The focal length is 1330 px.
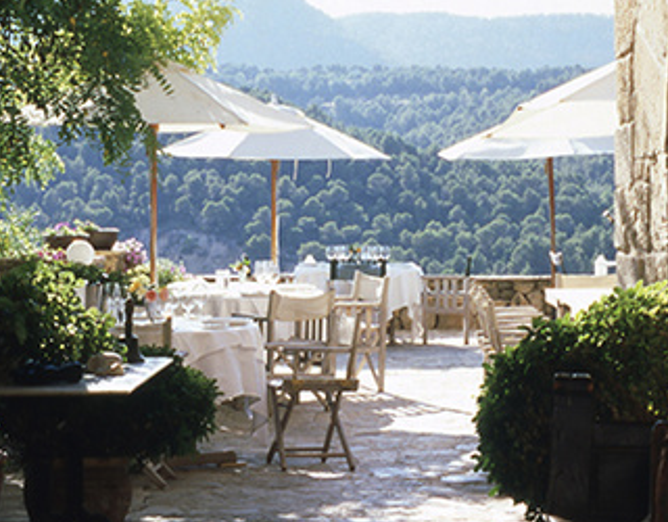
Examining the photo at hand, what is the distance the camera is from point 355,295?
11.7m

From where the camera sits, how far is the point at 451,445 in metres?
8.11

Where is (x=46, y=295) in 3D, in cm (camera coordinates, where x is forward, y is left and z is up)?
(497, 106, -13)

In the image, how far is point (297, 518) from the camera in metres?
6.11

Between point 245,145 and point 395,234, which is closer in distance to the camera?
point 245,145

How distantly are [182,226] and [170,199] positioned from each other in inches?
24.4

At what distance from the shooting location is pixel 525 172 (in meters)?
23.1

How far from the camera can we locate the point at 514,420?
14.6 ft

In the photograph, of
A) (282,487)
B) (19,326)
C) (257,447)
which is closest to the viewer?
(19,326)

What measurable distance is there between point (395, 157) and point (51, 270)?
17577 mm

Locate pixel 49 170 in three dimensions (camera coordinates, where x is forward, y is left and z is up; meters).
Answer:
(8.89, 1.89, 0.60)

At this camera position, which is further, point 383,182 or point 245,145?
point 383,182

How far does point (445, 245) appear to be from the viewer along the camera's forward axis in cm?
2076

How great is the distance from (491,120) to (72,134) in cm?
2276

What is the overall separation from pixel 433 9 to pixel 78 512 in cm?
5825

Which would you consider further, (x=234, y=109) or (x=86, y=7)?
(x=234, y=109)

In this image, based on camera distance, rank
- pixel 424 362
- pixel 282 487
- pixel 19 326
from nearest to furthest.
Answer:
pixel 19 326
pixel 282 487
pixel 424 362

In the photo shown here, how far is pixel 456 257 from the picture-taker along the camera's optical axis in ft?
64.5

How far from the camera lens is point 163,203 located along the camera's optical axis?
22.0 meters

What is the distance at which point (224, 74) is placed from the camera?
35778 millimetres

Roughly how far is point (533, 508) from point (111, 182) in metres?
18.2

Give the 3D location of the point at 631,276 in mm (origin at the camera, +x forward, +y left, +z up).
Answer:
(7311, -1649, -87)

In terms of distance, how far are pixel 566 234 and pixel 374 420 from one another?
1237 centimetres
